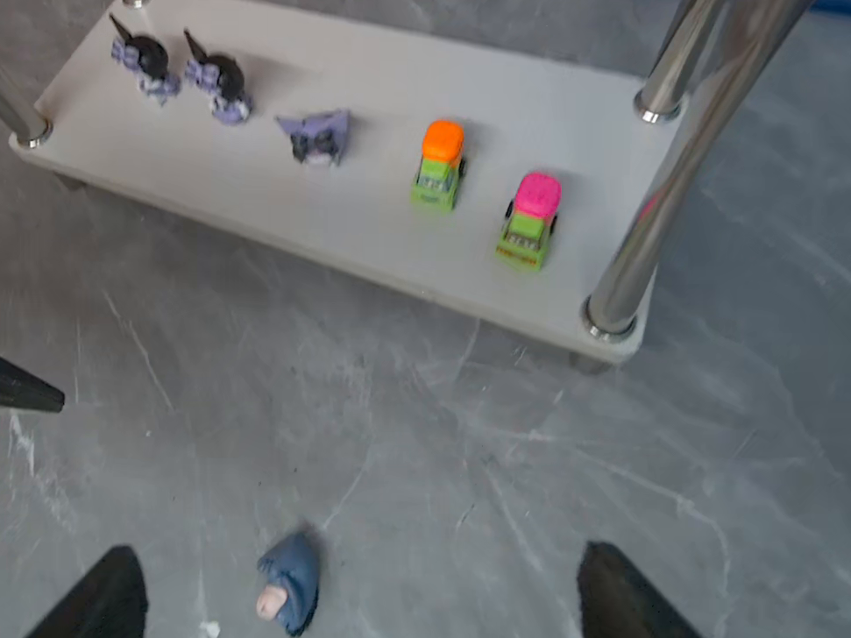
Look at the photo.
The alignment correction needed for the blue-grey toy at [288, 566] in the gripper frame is 4.6 centimeters to the left and 23.0 centimeters down.
